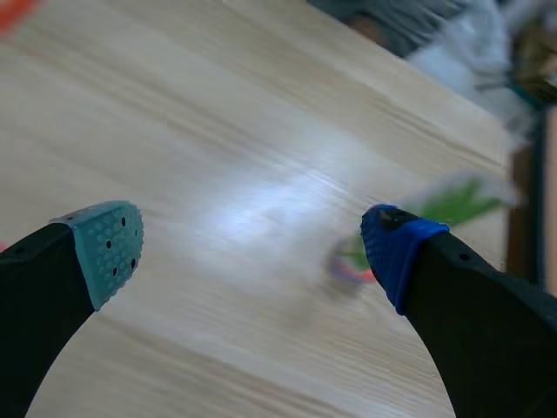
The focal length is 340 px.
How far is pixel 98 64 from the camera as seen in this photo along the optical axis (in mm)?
307

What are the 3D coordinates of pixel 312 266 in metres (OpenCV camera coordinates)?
(0.026, 0.055, 0.311)

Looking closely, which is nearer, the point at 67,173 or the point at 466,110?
the point at 67,173

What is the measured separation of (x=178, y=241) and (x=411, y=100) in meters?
0.33

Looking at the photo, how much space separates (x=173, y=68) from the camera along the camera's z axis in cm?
33.2

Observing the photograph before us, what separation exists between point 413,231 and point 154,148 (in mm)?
260

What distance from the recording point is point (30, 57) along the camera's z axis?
0.945 feet

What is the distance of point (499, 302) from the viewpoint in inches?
2.68

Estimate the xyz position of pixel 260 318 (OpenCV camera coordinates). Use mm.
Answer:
(-19, 92, 281)

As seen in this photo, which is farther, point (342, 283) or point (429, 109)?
point (429, 109)

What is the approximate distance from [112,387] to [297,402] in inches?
5.38

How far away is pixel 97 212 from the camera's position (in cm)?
10.0

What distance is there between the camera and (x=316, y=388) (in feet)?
0.90

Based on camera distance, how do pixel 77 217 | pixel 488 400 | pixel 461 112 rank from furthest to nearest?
pixel 461 112
pixel 77 217
pixel 488 400

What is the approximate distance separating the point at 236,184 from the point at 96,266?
0.22 metres

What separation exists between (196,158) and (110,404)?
199 mm

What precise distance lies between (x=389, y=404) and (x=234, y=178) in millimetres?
240

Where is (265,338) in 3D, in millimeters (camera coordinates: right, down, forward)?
(-15, 107, 276)

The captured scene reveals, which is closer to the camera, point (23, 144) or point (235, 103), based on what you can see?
point (23, 144)

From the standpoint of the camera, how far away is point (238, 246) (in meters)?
0.29

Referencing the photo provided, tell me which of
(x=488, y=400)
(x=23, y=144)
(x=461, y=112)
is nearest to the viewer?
(x=488, y=400)

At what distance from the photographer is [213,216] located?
0.973ft

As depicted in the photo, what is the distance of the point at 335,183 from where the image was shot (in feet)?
1.15
